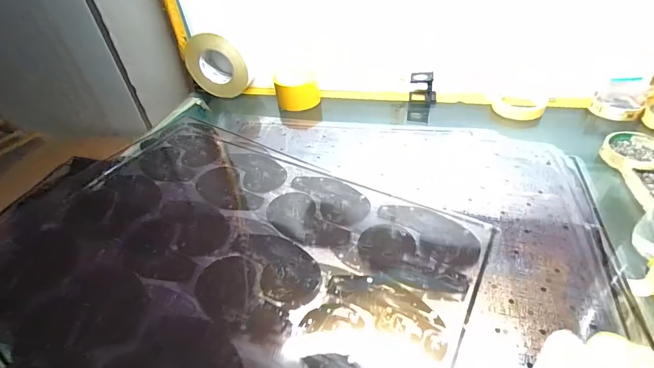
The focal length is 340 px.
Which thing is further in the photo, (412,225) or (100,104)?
(100,104)

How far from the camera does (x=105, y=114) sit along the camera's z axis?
103.9 cm

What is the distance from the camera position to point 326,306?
1.189 ft

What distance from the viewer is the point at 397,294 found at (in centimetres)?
36.7

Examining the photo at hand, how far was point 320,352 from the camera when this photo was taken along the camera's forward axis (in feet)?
1.053

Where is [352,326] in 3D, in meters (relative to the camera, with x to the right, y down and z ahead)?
(0.026, 0.141, 0.340)

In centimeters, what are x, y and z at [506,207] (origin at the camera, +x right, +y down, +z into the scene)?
(24.3, 3.2, 46.3)

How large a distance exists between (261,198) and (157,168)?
8.24 inches

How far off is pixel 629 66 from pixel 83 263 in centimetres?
95.2

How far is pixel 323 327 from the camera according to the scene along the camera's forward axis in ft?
1.129

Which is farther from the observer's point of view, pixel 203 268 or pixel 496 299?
pixel 203 268

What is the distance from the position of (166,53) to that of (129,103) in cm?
22.5

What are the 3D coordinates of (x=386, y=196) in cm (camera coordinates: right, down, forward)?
(8.6, 1.8, 49.2)

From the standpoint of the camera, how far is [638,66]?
0.631 m

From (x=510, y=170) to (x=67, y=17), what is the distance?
1031 mm

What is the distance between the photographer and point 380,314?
1.145 feet

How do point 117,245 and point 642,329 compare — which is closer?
point 642,329

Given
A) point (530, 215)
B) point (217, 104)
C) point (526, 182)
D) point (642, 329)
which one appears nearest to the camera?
point (642, 329)

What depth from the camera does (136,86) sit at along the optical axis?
967mm

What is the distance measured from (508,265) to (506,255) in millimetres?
15

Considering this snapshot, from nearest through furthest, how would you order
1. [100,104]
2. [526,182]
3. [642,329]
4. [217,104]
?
1. [642,329]
2. [526,182]
3. [217,104]
4. [100,104]

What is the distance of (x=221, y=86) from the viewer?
777 mm

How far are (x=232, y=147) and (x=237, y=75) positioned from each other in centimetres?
21.3
